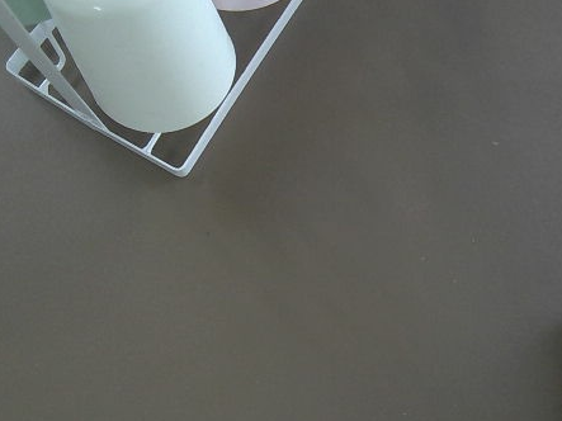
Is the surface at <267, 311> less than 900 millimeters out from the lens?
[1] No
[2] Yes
2
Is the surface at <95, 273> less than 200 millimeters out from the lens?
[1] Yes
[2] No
2
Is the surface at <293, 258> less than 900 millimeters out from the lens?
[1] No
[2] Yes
2
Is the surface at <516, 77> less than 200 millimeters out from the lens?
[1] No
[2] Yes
1
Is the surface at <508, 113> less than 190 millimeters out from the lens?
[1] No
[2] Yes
1
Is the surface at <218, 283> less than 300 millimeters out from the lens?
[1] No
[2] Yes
1
